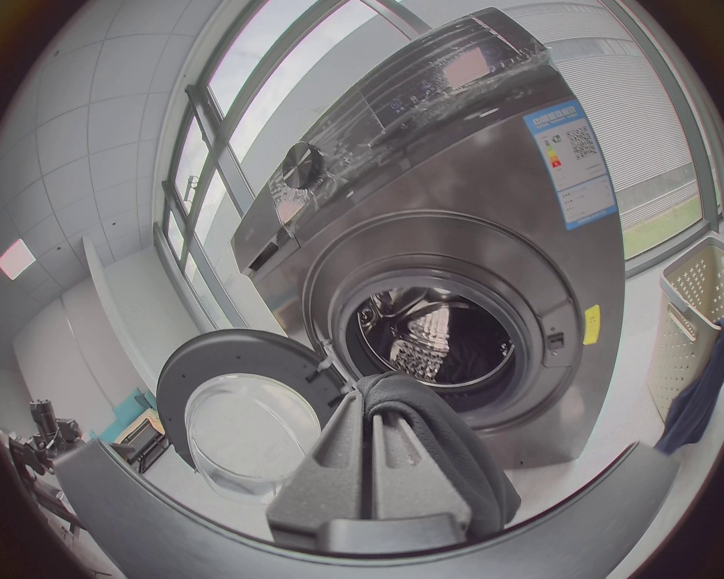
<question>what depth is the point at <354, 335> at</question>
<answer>approx. 39.3 centimetres</answer>
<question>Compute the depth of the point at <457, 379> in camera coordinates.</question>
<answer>approx. 38.9 centimetres</answer>
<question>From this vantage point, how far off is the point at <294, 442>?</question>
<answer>approx. 27.3 centimetres</answer>
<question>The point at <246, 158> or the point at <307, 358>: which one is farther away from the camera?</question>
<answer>the point at <246, 158></answer>
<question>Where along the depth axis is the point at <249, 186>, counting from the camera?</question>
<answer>approx. 129.2 centimetres</answer>
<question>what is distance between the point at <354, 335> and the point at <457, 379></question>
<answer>approx. 25.4 centimetres</answer>
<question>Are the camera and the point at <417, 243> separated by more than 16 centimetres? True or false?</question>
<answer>true</answer>
